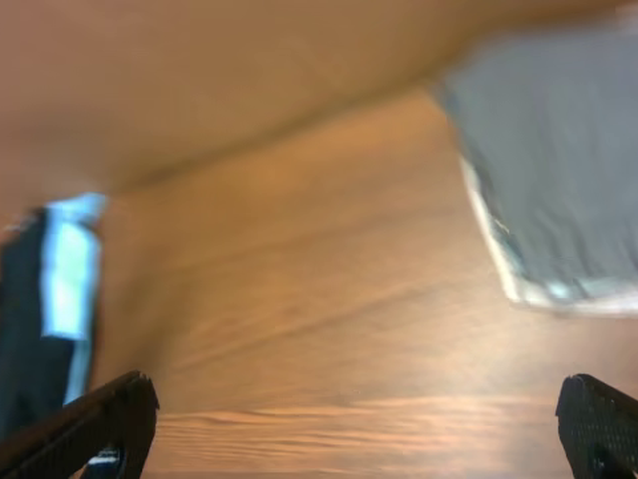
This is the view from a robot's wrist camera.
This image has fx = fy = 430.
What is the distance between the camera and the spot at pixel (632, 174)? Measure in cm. 33.6 centimeters
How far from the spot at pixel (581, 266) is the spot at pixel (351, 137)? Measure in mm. 345 millimeters
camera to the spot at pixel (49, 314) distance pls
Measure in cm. 76.6 centimeters
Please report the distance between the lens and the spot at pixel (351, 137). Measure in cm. 59.0 centimeters
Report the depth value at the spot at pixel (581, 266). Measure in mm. 339 millimeters
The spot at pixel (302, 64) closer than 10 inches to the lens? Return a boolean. false
